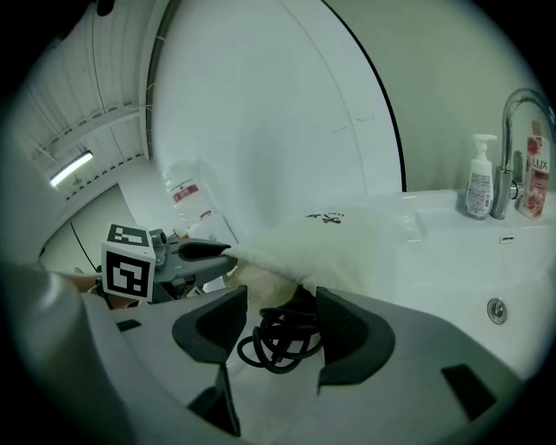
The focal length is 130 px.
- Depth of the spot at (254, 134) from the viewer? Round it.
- approx. 18 inches
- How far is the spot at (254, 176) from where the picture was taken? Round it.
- approx. 23 inches
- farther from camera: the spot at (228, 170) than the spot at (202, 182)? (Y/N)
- N
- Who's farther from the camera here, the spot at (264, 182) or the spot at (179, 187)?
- the spot at (179, 187)
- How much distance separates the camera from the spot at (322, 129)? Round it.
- approx. 12 inches
